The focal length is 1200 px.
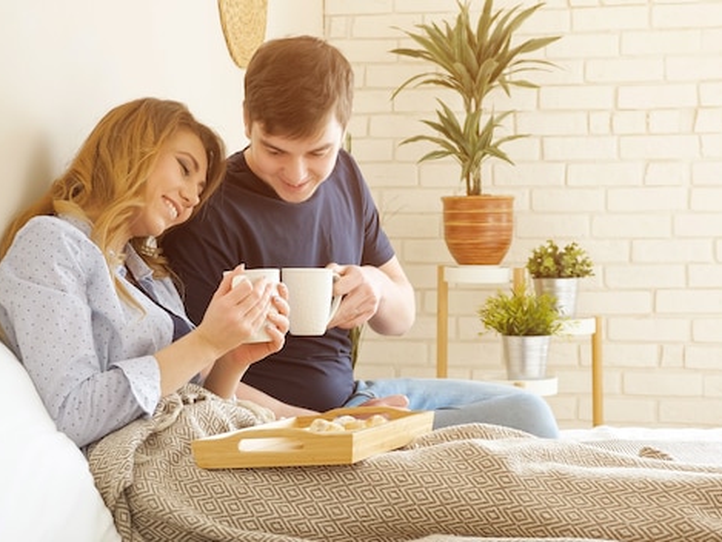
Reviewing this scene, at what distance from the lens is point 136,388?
152 centimetres

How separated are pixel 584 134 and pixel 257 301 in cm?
278

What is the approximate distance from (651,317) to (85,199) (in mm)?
2752

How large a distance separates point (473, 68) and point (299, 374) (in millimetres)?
1842

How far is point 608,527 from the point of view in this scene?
1.26 metres

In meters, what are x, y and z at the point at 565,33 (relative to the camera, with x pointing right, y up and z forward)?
(0.71, 0.83, 4.18)

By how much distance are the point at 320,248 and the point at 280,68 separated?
470 mm

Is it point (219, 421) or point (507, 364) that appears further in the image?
point (507, 364)

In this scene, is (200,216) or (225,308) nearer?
(225,308)

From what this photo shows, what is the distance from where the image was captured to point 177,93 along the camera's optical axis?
2599mm

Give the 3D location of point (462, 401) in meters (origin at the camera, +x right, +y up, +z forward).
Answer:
(0.20, -0.25, 2.35)

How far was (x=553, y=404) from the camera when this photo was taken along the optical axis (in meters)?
4.22

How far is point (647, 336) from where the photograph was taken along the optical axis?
162 inches

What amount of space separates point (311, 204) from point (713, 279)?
217 centimetres

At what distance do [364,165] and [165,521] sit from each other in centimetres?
300

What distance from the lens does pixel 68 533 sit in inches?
49.7

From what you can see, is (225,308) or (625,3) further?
(625,3)

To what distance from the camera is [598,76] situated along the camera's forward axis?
4.16 metres

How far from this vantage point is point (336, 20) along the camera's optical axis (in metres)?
4.32

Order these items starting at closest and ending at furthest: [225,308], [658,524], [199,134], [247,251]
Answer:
[658,524] → [225,308] → [199,134] → [247,251]

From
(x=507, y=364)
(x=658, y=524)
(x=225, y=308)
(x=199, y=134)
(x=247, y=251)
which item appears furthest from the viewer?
(x=507, y=364)

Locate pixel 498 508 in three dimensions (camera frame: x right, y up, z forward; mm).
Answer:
(148, -257, 1297)

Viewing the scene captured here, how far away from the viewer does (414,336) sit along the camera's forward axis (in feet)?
14.0
